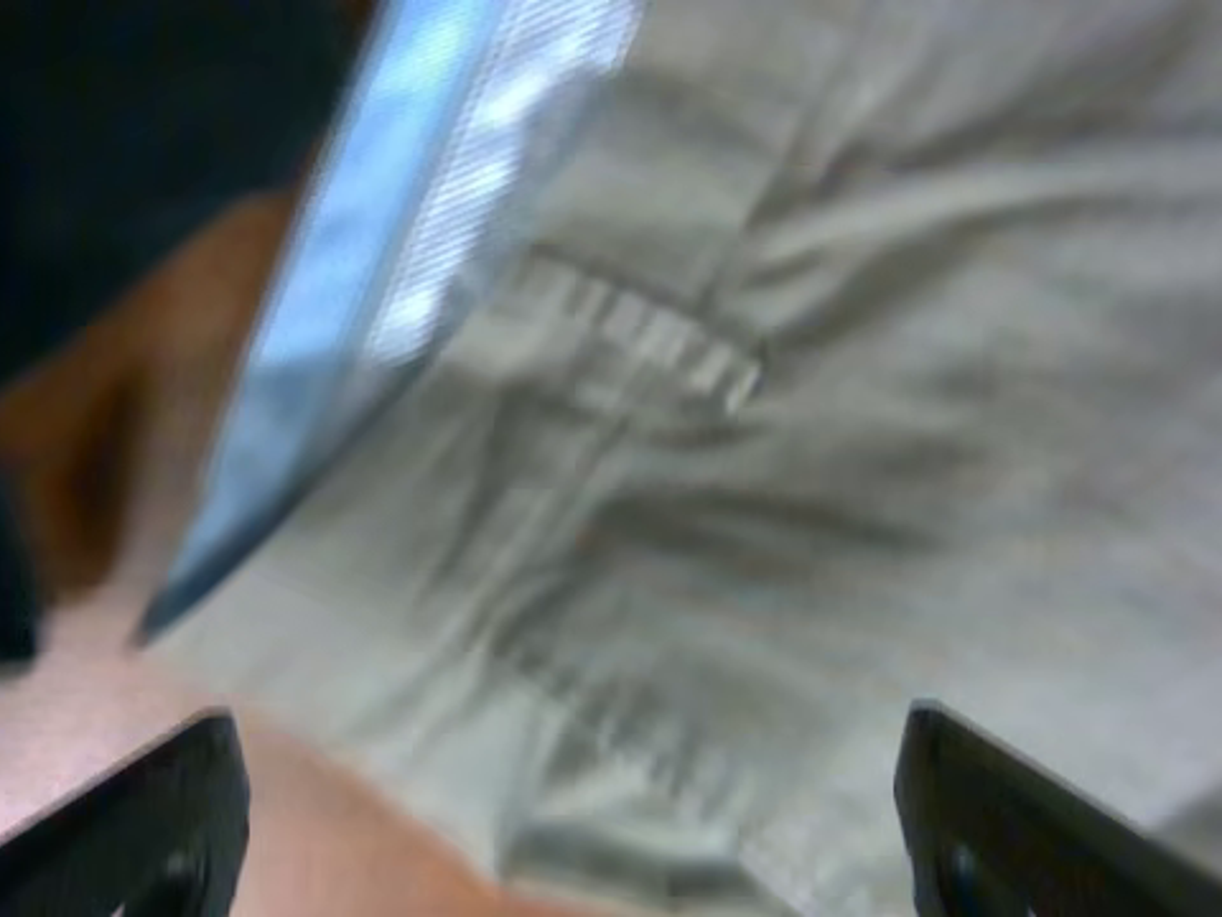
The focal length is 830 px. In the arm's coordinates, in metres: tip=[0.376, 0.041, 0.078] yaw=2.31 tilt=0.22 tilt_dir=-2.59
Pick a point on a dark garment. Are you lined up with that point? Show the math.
Dark garment: pixel (11, 141)
Going straight down, the gripper lands at: (557, 517)
Offset right in the picture ≈ -0.096 m
Offset up in the picture ≈ 0.074 m
Picture right, in the arm's axes = (cos(yaw), sin(yaw)) = (cos(2.31), sin(2.31)) = (-0.674, 0.739)
Picture up, in the arm's axes = (-sin(yaw), cos(yaw)) = (-0.739, -0.674)
Move = offset right * picture right + offset up * picture up = -0.096 * (-0.674, 0.739) + 0.074 * (-0.739, -0.674) = (0.010, -0.121) m
New position = tip + move = (0.376, 0.041) + (0.010, -0.121) = (0.386, -0.080) m
Length of the move = sqrt(0.010^2 + (-0.121)^2) = 0.121 m
Lined up (within 0.02 m)? 0.121 >= 0.02, so no
